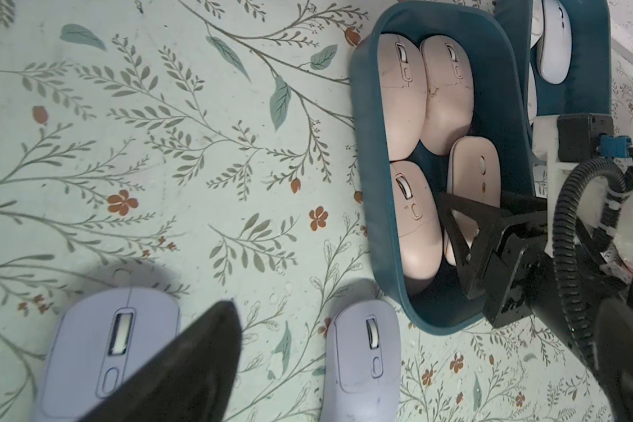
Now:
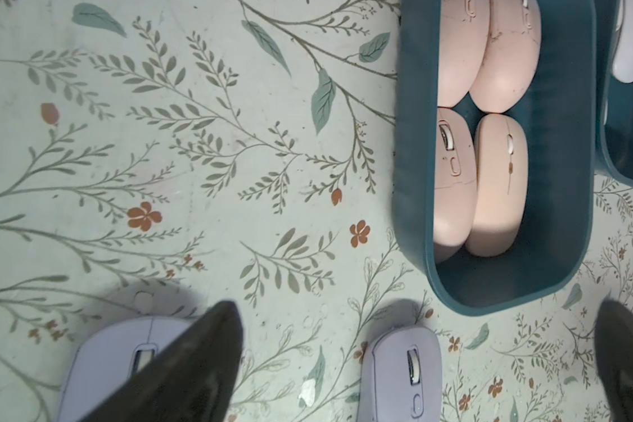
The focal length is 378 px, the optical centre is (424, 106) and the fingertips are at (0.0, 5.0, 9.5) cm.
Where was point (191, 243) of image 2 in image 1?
[165, 226]
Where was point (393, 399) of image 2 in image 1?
[354, 362]
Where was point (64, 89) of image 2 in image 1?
[53, 94]
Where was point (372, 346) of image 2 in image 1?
[334, 319]
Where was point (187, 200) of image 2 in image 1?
[160, 189]
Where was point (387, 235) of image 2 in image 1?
[344, 219]
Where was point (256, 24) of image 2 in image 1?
[218, 39]
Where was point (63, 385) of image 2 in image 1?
[48, 354]
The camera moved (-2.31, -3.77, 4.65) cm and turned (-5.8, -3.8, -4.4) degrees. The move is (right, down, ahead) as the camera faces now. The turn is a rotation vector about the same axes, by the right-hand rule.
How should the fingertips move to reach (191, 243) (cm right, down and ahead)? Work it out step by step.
Same point in image 1: (165, 226)
Lens distortion: small
Without the rotation = (165, 226) rotated by (5.8, 3.8, 4.4) degrees = (199, 163)
Shift in y = 163 − 243 = -80 px
Pixels from centre = 163 − 106 = 57 px
Depth = (focal length × move down − pixels from centre × move ahead) / shift = (378 × (-3.77) − 57 × 4.65) / (-80) = (-1425.06 − 265.05) / (-80) = -1690.11 / (-80) = 21.1 cm
Right of the camera ≈ -12.9 cm
Down from the camera ≈ 7.2 cm
Offset = (right, down, depth) − fingertips = (-12.9, 7.2, 21.1) − (0.0, 5.0, 9.5) = (-12.9, 2.2, 11.6) cm
Between the fingers? no
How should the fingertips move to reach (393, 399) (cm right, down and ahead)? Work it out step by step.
Same point in image 1: (354, 362)
Lens distortion: small
Without the rotation = (354, 362) rotated by (5.8, 3.8, 4.4) degrees = (366, 303)
Shift in y = 303 − 399 = -96 px
Pixels from centre = 303 − 106 = 197 px
Depth = (focal length × move down − pixels from centre × move ahead) / shift = (378 × (-3.77) − 197 × 4.65) / (-96) = (-1425.06 − 916.05) / (-96) = -2341.11 / (-96) = 24.4 cm
Right of the camera ≈ -2.0 cm
Down from the camera ≈ 17.7 cm
Offset = (right, down, depth) − fingertips = (-2.0, 17.7, 24.4) − (0.0, 5.0, 9.5) = (-2.0, 12.7, 14.9) cm
Between the fingers? no
